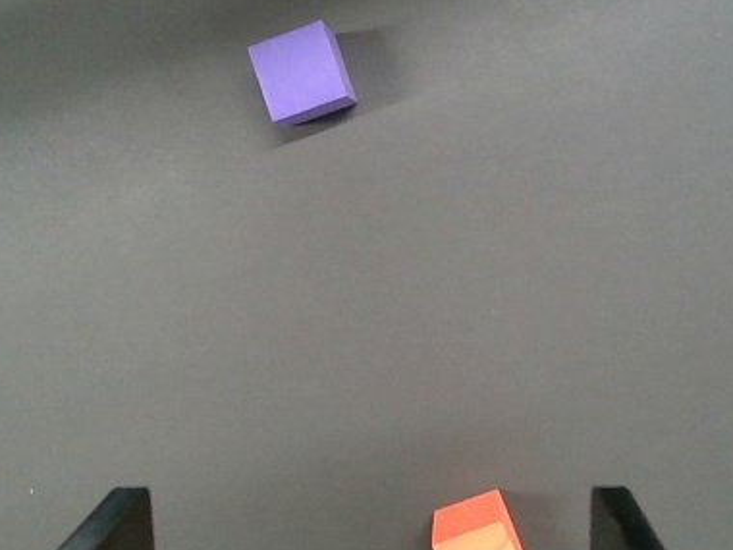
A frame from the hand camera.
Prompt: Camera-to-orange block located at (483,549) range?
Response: 601 mm

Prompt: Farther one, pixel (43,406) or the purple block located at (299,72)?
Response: pixel (43,406)

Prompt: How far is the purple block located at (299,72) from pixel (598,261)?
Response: 287 mm

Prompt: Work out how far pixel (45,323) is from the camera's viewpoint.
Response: 684 mm

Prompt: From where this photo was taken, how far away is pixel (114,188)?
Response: 658 mm

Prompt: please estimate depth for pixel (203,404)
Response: 676 mm

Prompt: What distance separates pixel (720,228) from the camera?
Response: 598 mm

